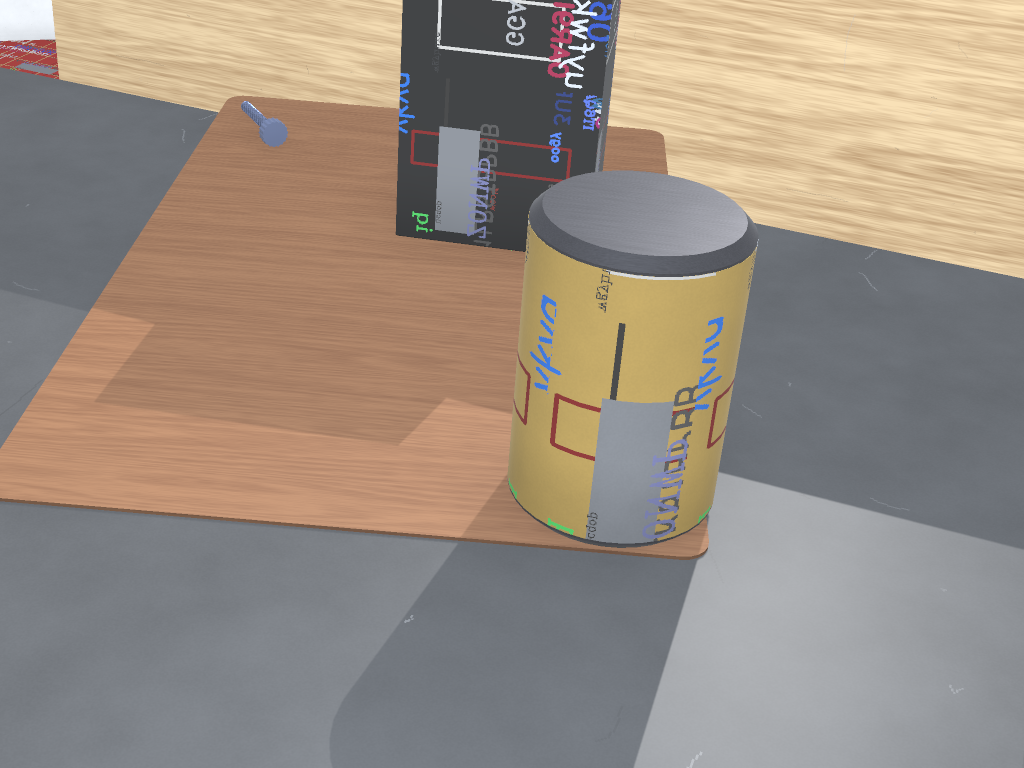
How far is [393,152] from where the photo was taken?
776mm

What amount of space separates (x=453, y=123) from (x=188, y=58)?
59.9 cm

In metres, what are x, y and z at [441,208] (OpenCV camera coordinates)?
(-0.033, -0.083, 0.675)

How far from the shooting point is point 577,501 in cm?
47.6

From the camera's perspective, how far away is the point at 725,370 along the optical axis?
0.464 m

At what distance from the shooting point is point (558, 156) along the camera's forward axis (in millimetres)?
653

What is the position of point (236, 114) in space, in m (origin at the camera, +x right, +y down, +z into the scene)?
(-0.155, -0.152, 0.808)

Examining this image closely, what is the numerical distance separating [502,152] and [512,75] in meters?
0.037

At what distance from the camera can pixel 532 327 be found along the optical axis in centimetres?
46.3

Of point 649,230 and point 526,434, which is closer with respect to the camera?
point 649,230

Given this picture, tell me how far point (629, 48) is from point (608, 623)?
67.5cm

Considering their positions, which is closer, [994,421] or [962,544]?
[962,544]

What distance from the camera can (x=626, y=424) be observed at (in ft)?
1.499

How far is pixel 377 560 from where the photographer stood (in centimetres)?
47.5

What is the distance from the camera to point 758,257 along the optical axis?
2.286 ft

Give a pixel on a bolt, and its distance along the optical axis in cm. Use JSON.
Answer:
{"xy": [267, 128], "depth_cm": 76.3}

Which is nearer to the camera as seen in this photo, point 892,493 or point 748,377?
point 892,493

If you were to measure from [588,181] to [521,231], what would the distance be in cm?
19.9
